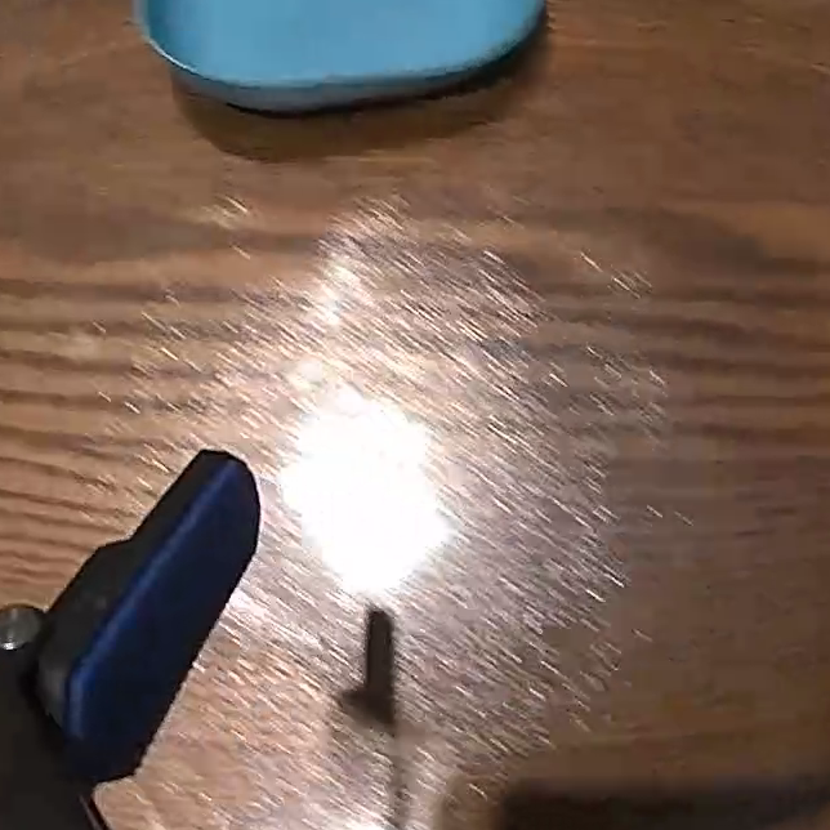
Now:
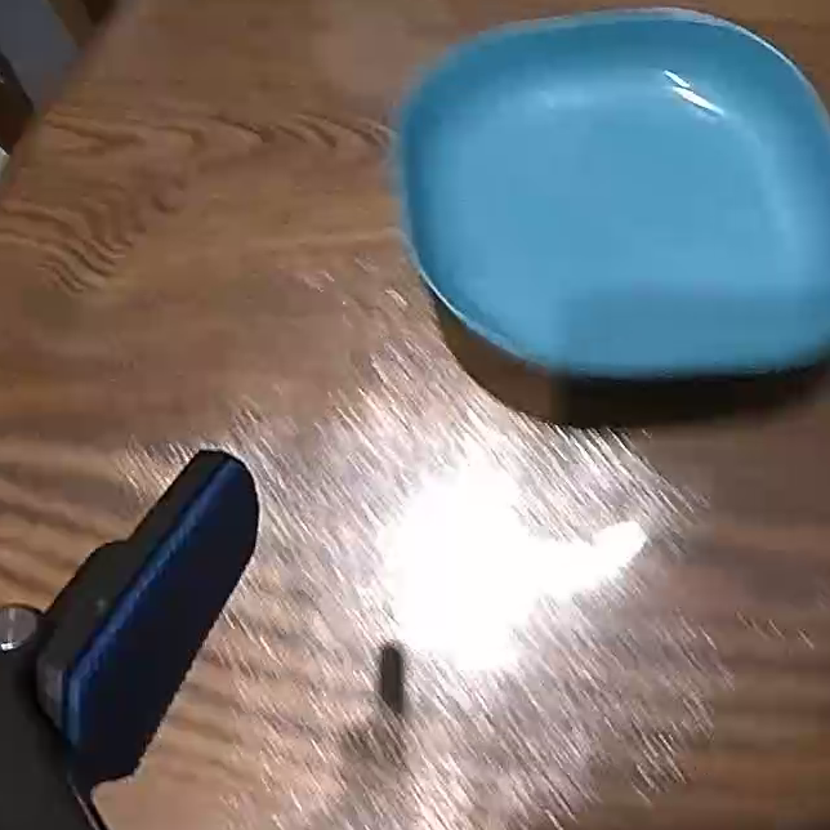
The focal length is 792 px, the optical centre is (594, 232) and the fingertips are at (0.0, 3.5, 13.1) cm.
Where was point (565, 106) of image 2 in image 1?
out of view
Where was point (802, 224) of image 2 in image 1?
out of view
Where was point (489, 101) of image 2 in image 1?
out of view
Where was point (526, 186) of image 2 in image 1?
out of view
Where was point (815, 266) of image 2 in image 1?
[491, 5]
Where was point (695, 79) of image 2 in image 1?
out of view
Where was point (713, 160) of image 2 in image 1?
out of view
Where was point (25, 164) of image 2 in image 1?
out of view
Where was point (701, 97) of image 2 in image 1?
out of view
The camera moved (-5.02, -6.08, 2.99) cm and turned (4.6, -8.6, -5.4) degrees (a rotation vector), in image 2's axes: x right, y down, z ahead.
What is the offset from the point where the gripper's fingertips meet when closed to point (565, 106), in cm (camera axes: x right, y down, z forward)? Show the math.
In image 1: out of view, so can't triangulate
Depth ≈ 25.8 cm
Right of the camera = (x − centre x) × depth / focal length = (565 − 594) × 25.8 / 792 = -0.9 cm
Down from the camera = (y − centre y) × depth / focal length = (106 − 232) × 25.8 / 792 = -4.1 cm
Offset = (right, down, depth) − fingertips = (-0.9, -4.1, 25.8) − (0.0, 3.5, 13.1) = (-0.9, -7.6, 12.7) cm
Between the fingers? no
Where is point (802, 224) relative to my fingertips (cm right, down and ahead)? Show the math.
In image 1: out of view, so can't triangulate
Depth ≈ 23.5 cm
Right of the camera = (x − centre x) × depth / focal length = (802 − 594) × 23.5 / 792 = 6.2 cm
Down from the camera = (y − centre y) × depth / focal length = (224 − 232) × 23.5 / 792 = -0.2 cm
Offset = (right, down, depth) − fingertips = (6.2, -0.2, 23.5) − (0.0, 3.5, 13.1) = (6.2, -3.7, 10.4) cm
Between the fingers? no
